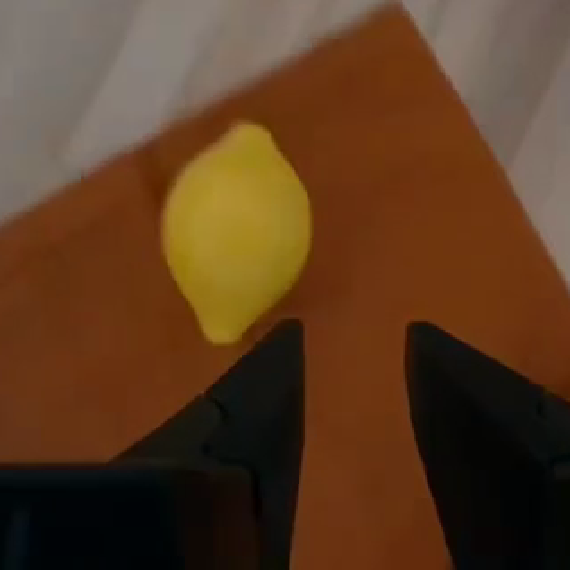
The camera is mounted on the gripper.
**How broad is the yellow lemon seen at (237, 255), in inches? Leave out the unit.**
1.8

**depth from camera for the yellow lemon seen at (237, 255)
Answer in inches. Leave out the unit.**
6.2

